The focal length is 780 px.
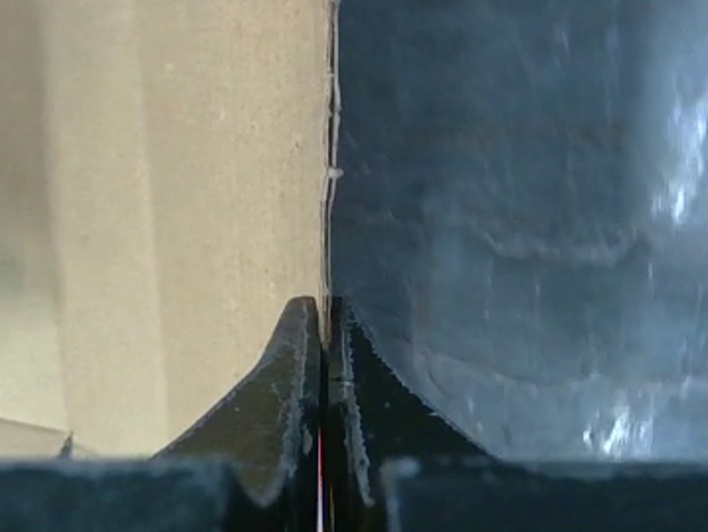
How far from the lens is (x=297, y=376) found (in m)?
0.105

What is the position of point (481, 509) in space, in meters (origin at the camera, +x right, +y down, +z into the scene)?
(0.006, 0.012, 0.039)

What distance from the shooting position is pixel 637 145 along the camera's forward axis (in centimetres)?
19.3

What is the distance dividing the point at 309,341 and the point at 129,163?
0.447 feet

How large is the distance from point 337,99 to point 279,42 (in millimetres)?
22

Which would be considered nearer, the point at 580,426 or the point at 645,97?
the point at 645,97

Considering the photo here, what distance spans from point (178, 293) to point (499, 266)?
0.101 m

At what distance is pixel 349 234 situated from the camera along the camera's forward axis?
0.225m

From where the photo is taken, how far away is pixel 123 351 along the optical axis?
261 millimetres

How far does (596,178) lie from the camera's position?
199 millimetres

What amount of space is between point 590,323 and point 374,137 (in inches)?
3.05

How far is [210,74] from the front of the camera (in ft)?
0.720

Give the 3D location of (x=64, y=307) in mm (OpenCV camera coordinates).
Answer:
(-100, 14, 264)

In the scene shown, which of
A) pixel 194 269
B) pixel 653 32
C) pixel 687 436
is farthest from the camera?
pixel 194 269

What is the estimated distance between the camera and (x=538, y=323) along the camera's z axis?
21.6 cm

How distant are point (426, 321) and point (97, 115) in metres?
0.119

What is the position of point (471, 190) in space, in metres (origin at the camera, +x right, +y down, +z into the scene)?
(0.032, -0.021, 0.210)

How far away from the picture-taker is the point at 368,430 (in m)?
0.089

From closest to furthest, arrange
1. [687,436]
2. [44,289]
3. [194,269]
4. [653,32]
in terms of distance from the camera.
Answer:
1. [653,32]
2. [687,436]
3. [194,269]
4. [44,289]

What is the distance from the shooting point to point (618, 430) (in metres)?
0.218

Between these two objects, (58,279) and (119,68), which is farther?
(58,279)

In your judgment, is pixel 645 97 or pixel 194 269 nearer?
pixel 645 97

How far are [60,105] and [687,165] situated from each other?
0.184 metres
